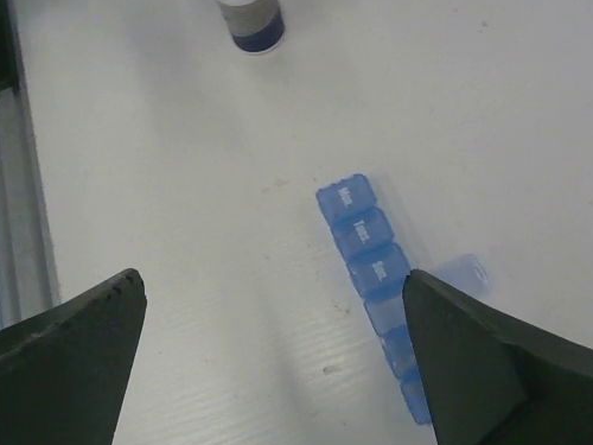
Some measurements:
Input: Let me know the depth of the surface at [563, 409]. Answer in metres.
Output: 0.068 metres.
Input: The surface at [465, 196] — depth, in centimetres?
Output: 34.4 centimetres.
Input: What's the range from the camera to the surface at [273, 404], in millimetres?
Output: 317 millimetres.
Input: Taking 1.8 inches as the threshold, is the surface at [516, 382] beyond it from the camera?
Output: Yes.
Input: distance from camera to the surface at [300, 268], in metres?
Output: 0.346 metres.
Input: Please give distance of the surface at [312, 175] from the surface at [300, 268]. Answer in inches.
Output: 3.0 inches.
